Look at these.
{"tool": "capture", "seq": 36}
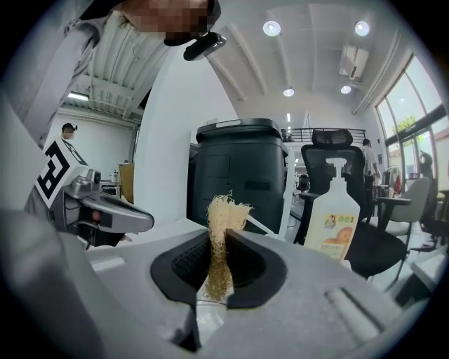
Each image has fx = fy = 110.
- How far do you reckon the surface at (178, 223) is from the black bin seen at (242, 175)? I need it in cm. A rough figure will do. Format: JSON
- {"value_cm": 41}
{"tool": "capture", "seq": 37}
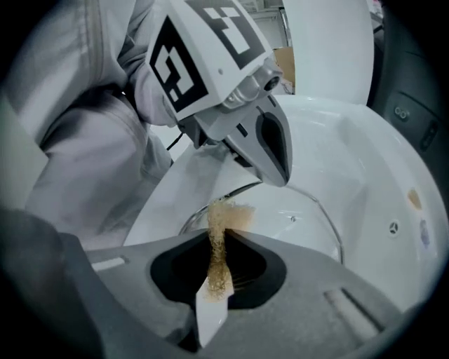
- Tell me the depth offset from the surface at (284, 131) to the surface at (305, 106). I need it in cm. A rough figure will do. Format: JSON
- {"value_cm": 11}
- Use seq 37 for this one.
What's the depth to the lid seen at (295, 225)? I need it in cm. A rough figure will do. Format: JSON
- {"value_cm": 19}
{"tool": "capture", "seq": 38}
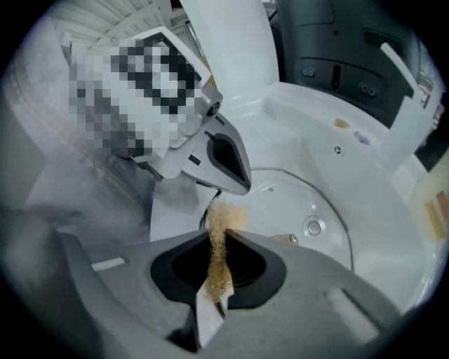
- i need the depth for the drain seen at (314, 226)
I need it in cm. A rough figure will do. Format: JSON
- {"value_cm": 19}
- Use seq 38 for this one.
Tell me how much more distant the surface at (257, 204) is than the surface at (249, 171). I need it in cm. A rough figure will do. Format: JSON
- {"value_cm": 10}
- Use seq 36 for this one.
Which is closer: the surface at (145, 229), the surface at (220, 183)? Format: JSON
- {"value": "surface at (145, 229)"}
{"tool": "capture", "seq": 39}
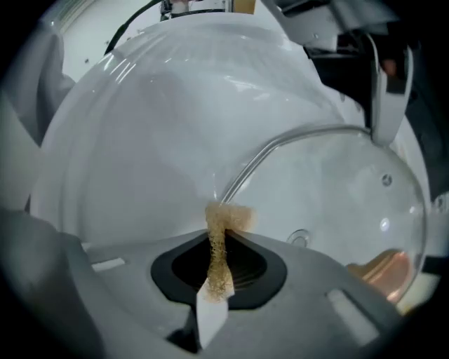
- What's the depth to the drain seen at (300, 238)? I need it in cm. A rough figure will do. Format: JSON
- {"value_cm": 16}
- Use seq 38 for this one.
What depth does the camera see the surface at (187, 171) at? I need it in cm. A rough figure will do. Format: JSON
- {"value_cm": 10}
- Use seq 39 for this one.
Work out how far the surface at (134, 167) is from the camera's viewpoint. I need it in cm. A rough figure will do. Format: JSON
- {"value_cm": 12}
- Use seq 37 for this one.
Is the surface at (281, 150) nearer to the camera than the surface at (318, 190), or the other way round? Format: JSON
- {"value": "surface at (281, 150)"}
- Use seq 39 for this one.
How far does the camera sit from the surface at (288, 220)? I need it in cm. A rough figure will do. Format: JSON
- {"value_cm": 17}
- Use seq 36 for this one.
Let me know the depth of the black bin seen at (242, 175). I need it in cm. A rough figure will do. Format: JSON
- {"value_cm": 53}
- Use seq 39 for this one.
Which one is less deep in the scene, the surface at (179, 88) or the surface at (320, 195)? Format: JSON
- {"value": "surface at (179, 88)"}
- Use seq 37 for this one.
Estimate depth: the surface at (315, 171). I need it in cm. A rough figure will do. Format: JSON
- {"value_cm": 16}
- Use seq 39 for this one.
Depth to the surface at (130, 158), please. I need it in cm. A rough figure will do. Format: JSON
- {"value_cm": 12}
